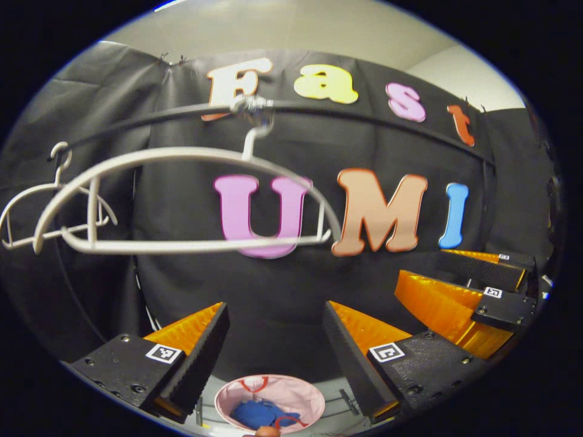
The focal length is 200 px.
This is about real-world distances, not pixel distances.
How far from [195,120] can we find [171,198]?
0.275 metres

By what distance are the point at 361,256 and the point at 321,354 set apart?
1.669 feet

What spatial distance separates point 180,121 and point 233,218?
0.385 metres

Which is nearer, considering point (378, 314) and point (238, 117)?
point (238, 117)

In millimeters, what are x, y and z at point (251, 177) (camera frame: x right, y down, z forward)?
(-106, -124, 497)

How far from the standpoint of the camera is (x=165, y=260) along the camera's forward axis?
50.6 centimetres

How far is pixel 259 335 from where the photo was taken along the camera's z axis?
584 mm

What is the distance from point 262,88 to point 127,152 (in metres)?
0.493

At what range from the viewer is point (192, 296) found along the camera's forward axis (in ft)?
1.758

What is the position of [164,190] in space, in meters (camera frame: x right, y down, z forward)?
(-0.370, -0.095, 0.478)

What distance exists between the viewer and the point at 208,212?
503 mm

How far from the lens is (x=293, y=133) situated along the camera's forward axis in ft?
1.493

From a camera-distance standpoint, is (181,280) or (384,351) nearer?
(384,351)

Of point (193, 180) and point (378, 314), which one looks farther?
point (378, 314)

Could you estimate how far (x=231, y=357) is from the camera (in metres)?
0.599

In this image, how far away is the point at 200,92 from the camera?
1.446 feet

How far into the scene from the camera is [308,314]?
59.4 cm

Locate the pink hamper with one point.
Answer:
[307,397]
